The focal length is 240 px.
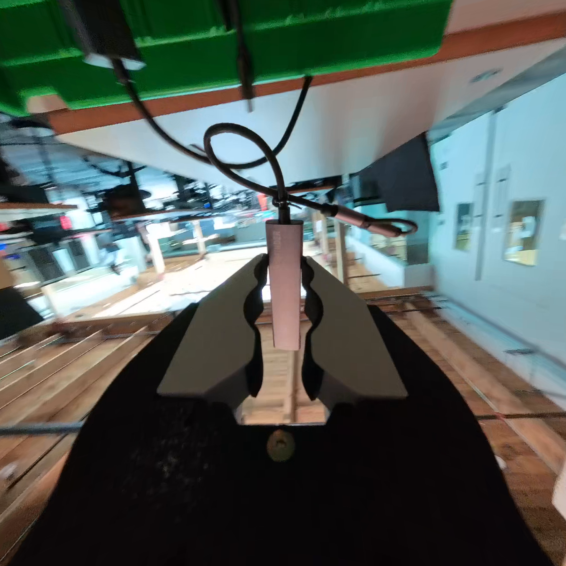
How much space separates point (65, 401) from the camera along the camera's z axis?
12.623 ft

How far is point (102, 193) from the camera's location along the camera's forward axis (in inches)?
117.88

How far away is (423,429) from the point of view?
0.06 metres

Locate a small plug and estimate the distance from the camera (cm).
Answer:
(364, 220), 14.3 cm

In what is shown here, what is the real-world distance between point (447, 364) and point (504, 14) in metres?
4.29

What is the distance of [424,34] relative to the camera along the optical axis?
5.81 inches

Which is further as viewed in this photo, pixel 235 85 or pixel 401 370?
pixel 235 85

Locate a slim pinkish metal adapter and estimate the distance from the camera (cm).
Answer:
(284, 284), 14.5 cm

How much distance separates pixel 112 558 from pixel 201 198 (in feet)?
15.64

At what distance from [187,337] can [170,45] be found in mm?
183

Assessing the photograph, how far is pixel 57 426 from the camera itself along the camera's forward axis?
278.0 cm

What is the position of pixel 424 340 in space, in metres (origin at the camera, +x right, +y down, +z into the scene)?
(2.534, 1.023, 4.257)

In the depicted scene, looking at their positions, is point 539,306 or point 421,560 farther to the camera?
point 539,306

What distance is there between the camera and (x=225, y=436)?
5.1 cm

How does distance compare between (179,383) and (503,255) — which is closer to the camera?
(179,383)

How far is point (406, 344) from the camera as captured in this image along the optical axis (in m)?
0.08

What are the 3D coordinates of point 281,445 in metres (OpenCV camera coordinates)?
(0.000, 0.035, 0.051)

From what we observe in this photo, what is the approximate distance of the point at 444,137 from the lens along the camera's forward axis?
415.7 cm

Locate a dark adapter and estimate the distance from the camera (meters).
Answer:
(101,33), 0.099 meters

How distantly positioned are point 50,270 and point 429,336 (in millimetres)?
5116

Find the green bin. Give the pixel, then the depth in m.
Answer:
(214, 39), 0.147 m
